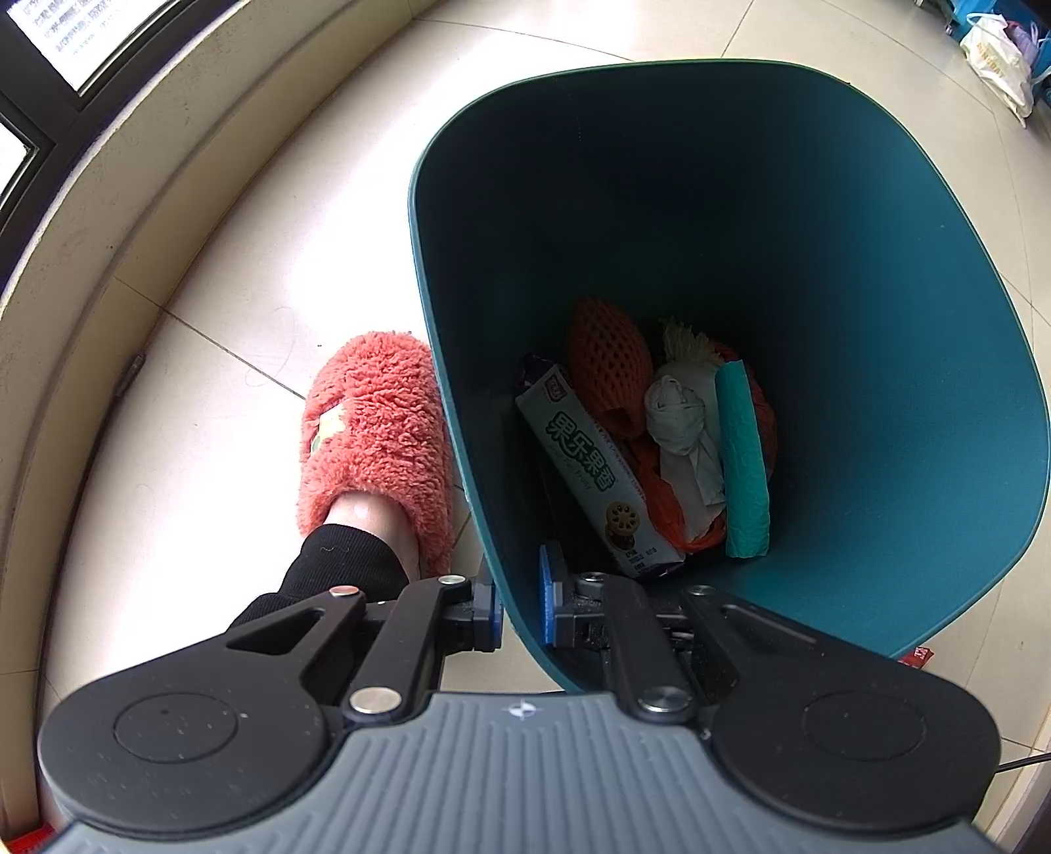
Should the camera pan right to bring the teal cloth at (742,452) to the centre of the shot?
yes

Hooking the teal cloth at (742,452) and towing it leftward across the picture would take it which way, toward the centre or away from the centre?
toward the centre

When adding a border on one side to centre the teal trash bin at (757,203), which side is left without a border, left or right?
left

